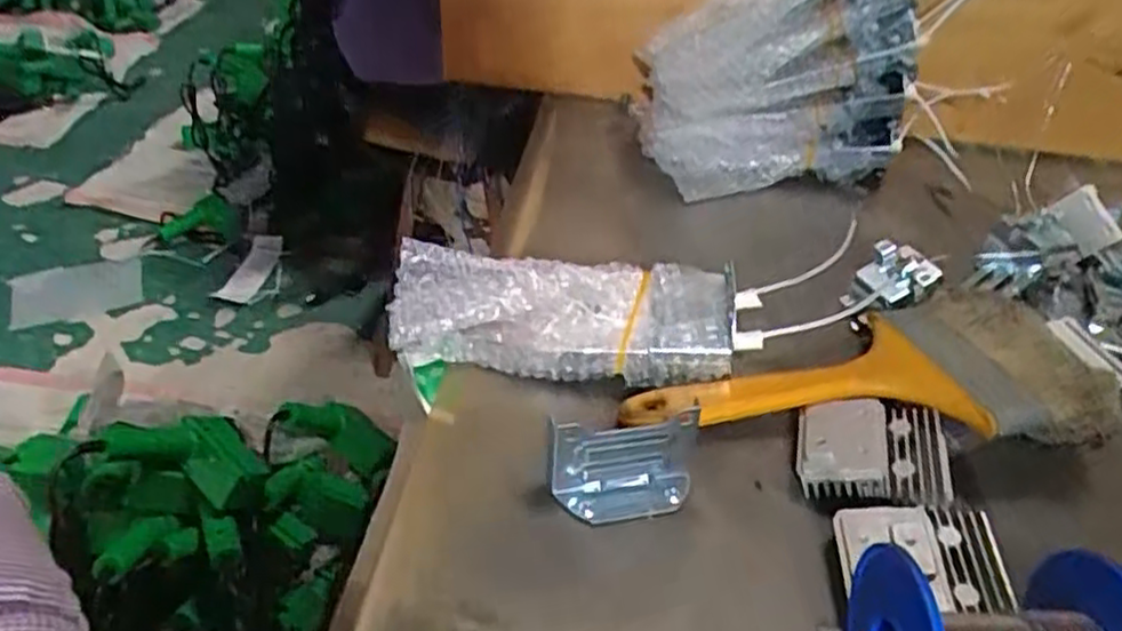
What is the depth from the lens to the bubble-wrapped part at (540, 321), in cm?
37.0
